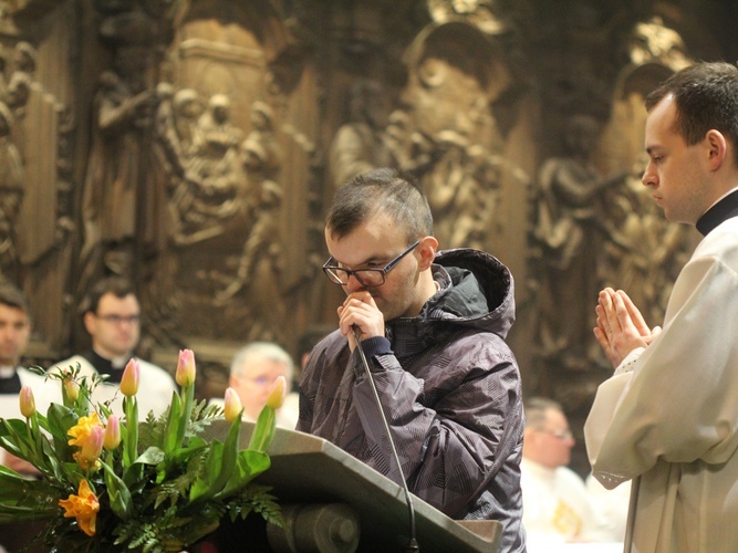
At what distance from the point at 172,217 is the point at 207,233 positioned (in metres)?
0.38

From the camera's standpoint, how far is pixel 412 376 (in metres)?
4.55

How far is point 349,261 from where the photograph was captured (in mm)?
4739

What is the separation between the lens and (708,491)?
439 centimetres

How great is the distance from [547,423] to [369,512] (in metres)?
9.11

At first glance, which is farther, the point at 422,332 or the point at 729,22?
the point at 729,22

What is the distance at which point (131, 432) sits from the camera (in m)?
3.81

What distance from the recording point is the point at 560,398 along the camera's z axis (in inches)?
651

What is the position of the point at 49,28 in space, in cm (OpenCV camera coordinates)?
(-214, -166, 1370)

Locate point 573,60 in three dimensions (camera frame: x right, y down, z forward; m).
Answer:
(1.71, -1.81, 17.09)

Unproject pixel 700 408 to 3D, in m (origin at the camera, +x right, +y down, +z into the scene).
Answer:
(0.69, 0.28, 4.27)

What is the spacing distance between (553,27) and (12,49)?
18.1 ft

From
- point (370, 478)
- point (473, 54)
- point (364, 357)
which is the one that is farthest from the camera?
point (473, 54)

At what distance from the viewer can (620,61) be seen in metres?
17.4

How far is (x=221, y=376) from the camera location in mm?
14026

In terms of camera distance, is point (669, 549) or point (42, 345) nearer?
point (669, 549)

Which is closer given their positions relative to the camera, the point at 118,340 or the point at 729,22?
the point at 118,340

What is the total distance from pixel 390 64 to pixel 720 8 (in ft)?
13.9

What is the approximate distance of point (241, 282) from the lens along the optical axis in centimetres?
1454

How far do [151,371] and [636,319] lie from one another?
749 cm

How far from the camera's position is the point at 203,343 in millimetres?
14183

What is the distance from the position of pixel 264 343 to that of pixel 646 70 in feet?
19.1

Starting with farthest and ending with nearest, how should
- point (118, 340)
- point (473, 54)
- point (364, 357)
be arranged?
point (473, 54) > point (118, 340) > point (364, 357)
